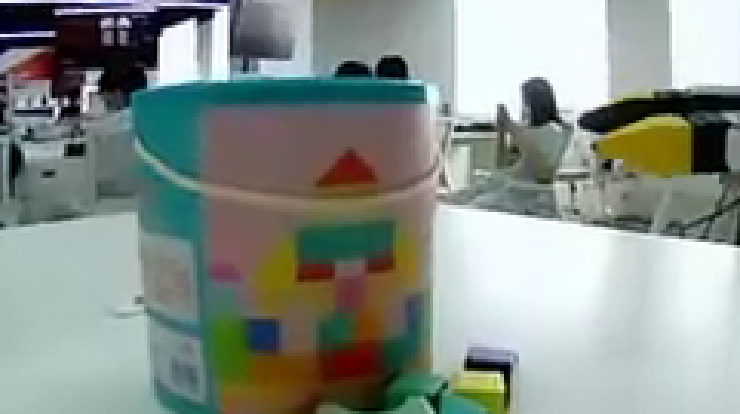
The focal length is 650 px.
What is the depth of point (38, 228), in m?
1.014
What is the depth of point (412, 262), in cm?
38.0
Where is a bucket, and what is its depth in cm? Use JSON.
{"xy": [284, 185], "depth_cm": 33.4}
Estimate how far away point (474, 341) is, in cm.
51.7
